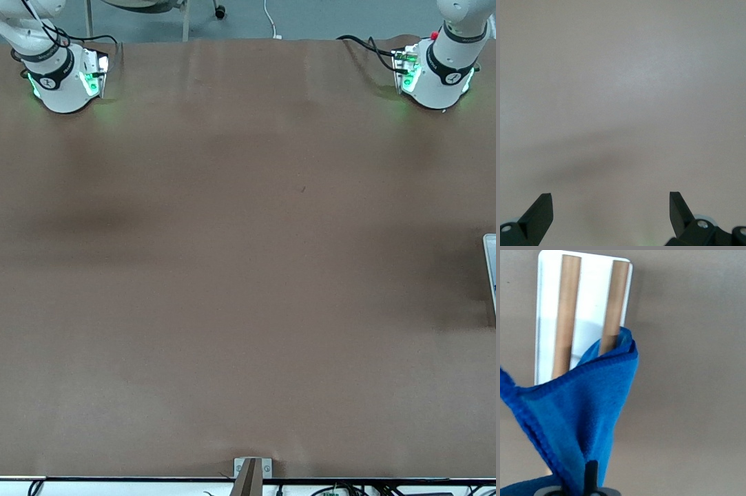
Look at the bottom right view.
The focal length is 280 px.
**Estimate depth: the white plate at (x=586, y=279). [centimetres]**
32.6 centimetres

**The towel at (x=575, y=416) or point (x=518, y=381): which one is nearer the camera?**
the towel at (x=575, y=416)

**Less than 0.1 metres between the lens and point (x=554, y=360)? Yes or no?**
no

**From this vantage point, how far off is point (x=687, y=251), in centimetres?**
34.0 centimetres

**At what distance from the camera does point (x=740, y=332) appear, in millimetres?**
392 millimetres

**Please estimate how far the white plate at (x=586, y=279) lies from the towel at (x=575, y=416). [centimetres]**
22.6 centimetres

